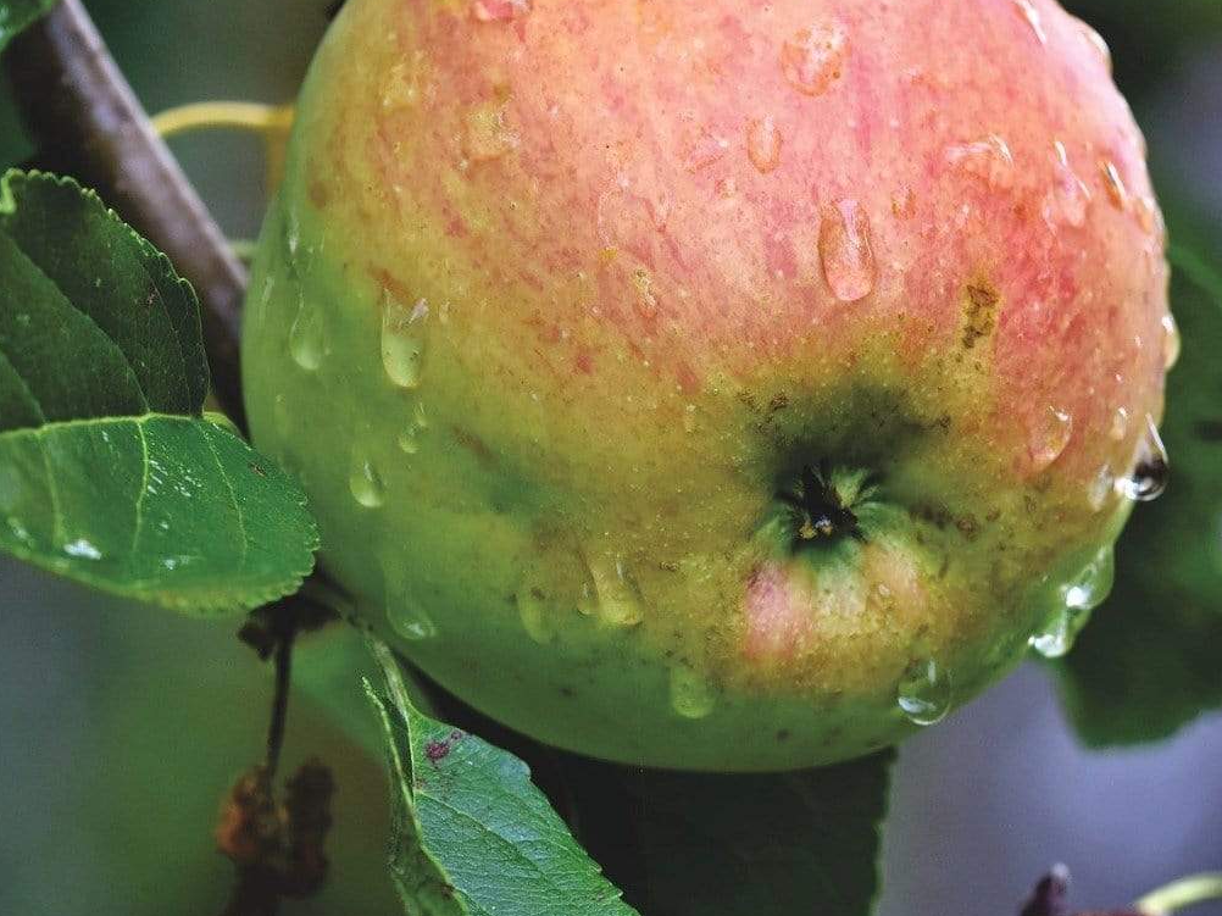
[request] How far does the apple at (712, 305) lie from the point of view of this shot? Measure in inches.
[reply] 8 inches
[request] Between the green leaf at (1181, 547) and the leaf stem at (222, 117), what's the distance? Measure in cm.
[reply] 10 centimeters
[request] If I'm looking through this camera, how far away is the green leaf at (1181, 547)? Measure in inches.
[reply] 10 inches
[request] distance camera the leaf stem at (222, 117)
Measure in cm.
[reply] 26 centimeters
